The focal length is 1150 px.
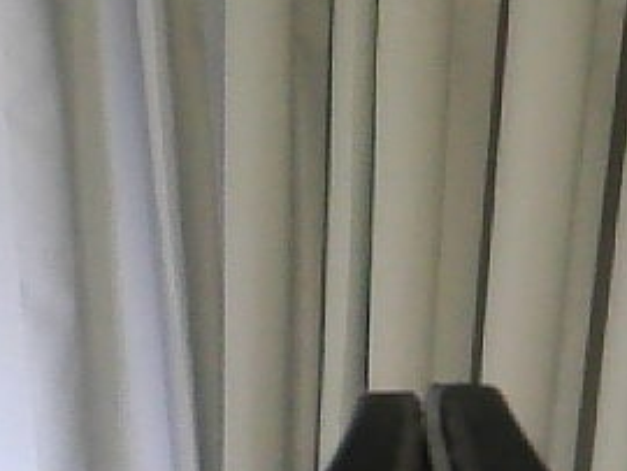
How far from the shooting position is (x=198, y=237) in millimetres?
1081

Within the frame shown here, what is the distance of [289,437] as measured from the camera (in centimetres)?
117.8

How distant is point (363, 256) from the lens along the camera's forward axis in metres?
1.05

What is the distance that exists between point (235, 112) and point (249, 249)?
0.13 m

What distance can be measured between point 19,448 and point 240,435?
0.21 meters

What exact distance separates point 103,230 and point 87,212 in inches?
1.10

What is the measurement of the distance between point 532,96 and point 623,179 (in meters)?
0.12

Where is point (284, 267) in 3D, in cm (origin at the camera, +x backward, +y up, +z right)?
(-108.8, -3.0, -2.6)

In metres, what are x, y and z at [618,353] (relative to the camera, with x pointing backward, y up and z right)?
(-1.050, -0.110, 0.283)

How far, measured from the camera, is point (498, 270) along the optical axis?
104.4cm

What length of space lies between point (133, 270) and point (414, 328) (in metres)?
0.27

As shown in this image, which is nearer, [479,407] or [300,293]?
[479,407]

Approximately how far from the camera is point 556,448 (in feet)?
3.73

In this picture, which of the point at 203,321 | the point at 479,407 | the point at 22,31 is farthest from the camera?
the point at 203,321

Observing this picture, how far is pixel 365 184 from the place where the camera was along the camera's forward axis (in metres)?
1.02

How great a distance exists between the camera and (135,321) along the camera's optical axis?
110.2 centimetres

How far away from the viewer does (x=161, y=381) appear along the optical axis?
1.12 meters

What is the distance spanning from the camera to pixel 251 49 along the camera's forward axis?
0.99 m

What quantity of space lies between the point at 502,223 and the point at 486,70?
0.455 ft

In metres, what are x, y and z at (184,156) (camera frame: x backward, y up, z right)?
(-1.048, 0.072, -0.115)

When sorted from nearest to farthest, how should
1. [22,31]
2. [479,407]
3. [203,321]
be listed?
[479,407]
[22,31]
[203,321]

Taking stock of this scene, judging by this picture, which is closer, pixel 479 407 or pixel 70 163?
pixel 479 407
